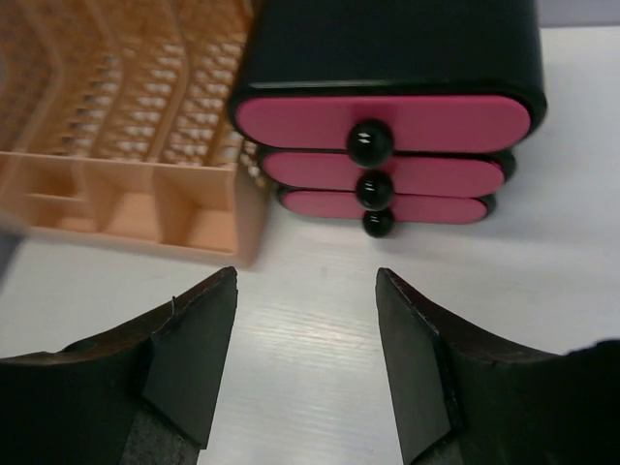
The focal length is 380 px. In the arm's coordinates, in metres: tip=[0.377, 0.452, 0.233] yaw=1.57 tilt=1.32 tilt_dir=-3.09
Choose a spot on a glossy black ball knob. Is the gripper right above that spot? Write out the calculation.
Glossy black ball knob: at (371, 139)
Going straight down, the gripper lands at: (370, 351)
Error right in the picture ≈ 0.026 m
Error up in the picture ≈ 0.102 m
Picture right, in the arm's axes = (cos(yaw), sin(yaw)) = (cos(1.57), sin(1.57)) = (0.001, 1.000)
Picture up, in the arm's axes = (-sin(yaw), cos(yaw)) = (-1.000, 0.001)
Move = error right * picture right + error up * picture up = 0.026 * (0.001, 1.000) + 0.102 * (-1.000, 0.001) = (-0.102, 0.026) m
New position = tip + move = (0.377, 0.452) + (-0.102, 0.026) = (0.275, 0.478) m
Length of the move = sqrt((-0.102)^2 + 0.026^2) = 0.105 m
Lined up (within 0.02 m)? 0.105 >= 0.02, so no
